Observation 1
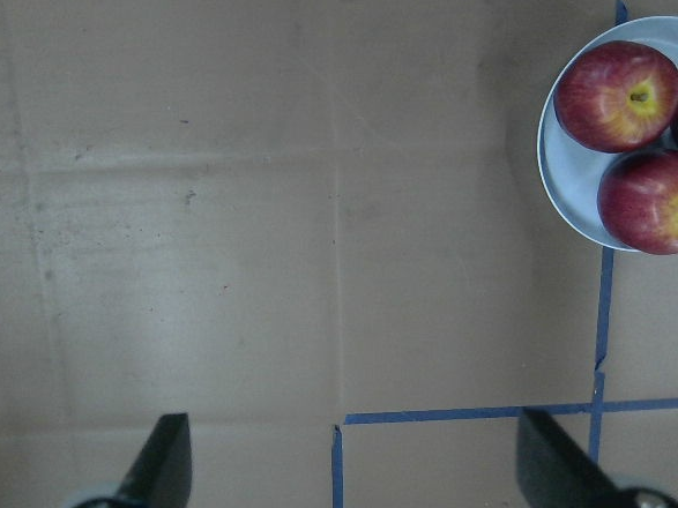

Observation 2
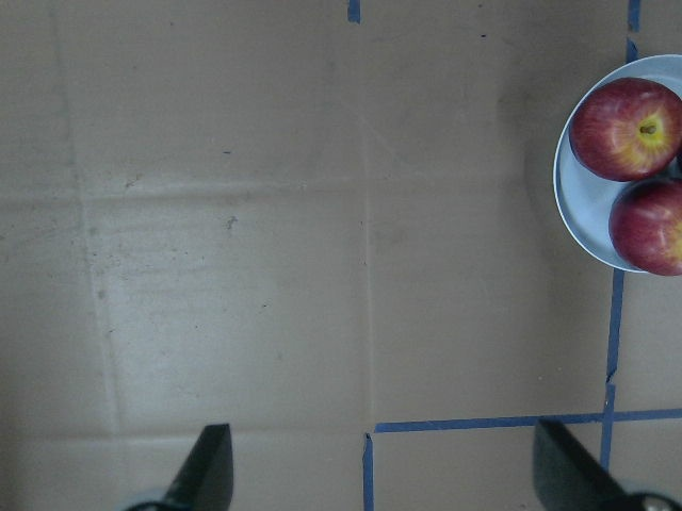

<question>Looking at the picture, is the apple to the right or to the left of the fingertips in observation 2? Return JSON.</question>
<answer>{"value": "right"}</answer>
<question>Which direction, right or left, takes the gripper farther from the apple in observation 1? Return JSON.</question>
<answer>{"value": "left"}</answer>
